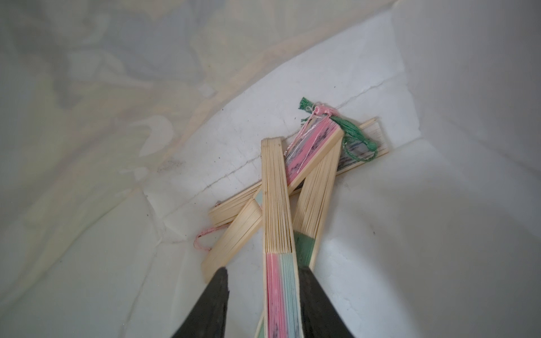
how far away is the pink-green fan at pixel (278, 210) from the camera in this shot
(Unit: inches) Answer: I'd estimate 7.5 inches.
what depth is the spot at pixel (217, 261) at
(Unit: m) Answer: About 0.236 metres from the camera.
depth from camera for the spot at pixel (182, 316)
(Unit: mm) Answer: Close to 230 millimetres.
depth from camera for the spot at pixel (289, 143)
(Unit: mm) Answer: I'd say 224 millimetres.
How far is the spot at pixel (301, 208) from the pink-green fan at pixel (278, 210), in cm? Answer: approx 2.6 centimetres
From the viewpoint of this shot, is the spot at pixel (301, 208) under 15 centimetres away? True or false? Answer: false
